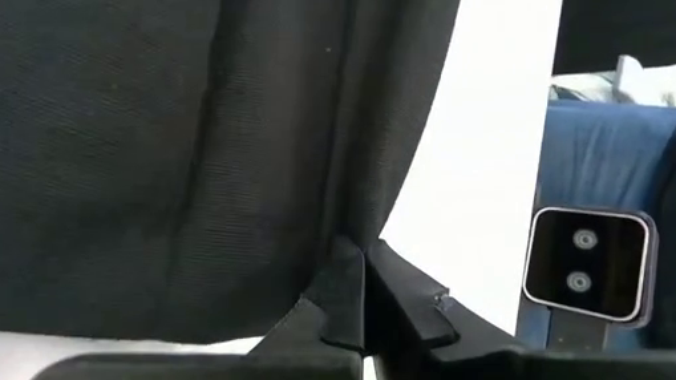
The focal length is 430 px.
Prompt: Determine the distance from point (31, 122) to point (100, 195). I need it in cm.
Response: around 2 cm

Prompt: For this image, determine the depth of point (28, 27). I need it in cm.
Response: around 8 cm

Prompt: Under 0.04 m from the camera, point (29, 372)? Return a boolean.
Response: false

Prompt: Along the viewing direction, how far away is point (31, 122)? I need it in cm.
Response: around 8 cm

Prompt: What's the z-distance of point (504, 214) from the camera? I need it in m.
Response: around 0.17 m

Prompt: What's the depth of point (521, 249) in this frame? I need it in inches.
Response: around 7 in

